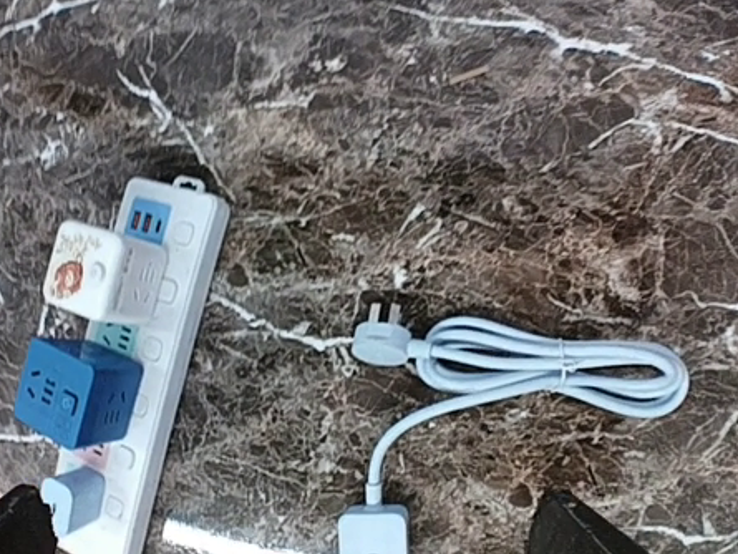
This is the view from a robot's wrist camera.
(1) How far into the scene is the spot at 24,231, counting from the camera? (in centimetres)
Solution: approximately 43.4cm
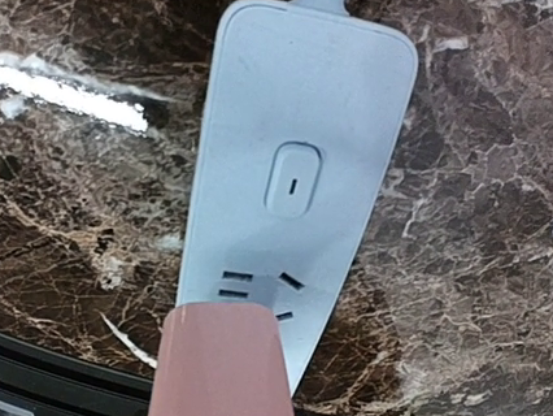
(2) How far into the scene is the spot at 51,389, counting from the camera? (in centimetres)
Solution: approximately 17.7cm
